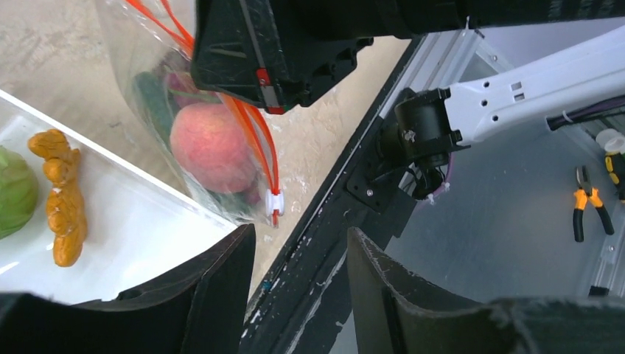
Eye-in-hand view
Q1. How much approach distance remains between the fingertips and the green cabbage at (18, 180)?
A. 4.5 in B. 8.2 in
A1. A. 4.5 in

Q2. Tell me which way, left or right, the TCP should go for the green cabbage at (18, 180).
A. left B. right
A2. A. left

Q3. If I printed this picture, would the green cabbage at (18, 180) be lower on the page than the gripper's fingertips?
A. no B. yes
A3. A. no

